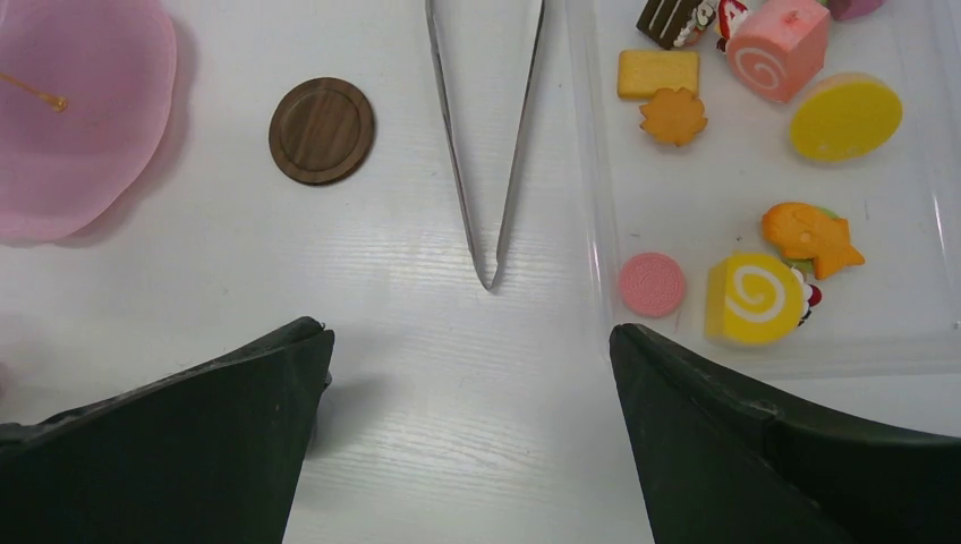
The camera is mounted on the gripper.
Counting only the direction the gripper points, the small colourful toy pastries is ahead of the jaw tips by 9.6 cm.
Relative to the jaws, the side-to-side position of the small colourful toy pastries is 17.4 cm to the right.
